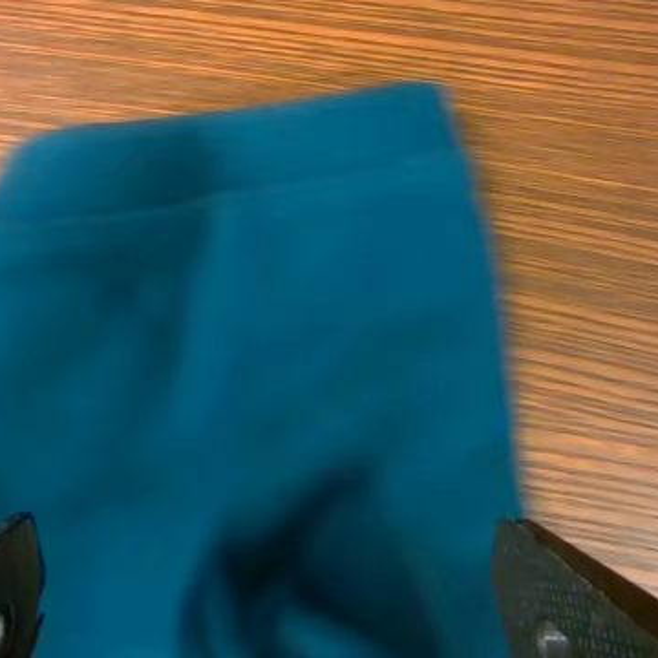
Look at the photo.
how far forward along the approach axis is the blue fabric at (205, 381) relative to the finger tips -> 5.5 centimetres in the pointing direction.
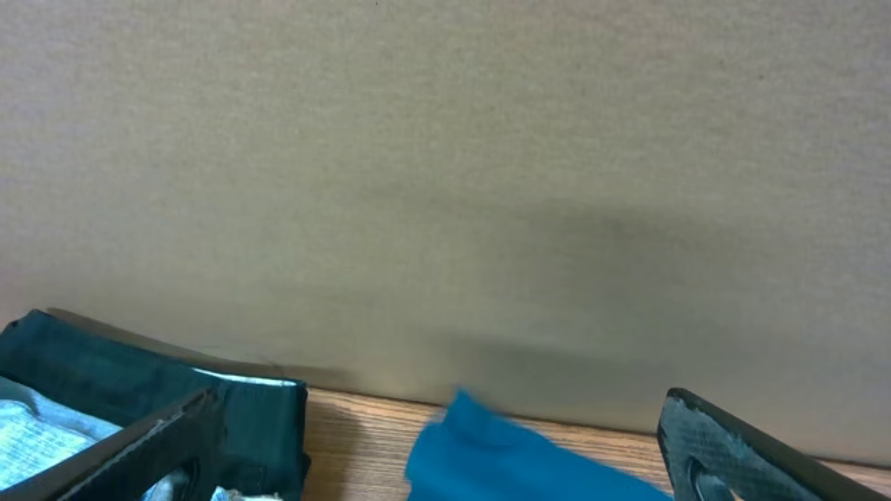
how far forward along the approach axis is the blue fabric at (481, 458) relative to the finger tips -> 13.1 centimetres in the pointing direction.
